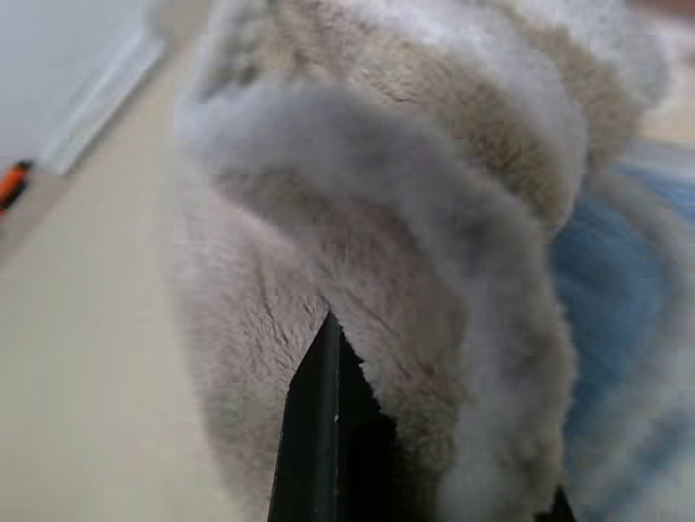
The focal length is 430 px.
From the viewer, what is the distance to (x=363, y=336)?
0.067m

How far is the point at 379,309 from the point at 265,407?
0.140 ft

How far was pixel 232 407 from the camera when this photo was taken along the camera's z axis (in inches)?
4.02

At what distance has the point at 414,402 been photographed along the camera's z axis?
66mm

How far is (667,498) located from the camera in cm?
8.4

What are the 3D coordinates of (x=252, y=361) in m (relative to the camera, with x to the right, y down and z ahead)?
(-0.021, 0.023, 0.099)

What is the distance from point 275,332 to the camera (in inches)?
3.68

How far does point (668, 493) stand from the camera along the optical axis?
8.5 cm

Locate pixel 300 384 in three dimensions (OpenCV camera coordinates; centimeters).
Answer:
(-0.6, 1.9, 6.6)

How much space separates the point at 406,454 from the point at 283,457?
1.8cm

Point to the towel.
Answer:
(380, 219)

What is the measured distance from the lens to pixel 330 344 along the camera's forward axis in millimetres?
67

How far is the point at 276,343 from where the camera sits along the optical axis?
93 millimetres
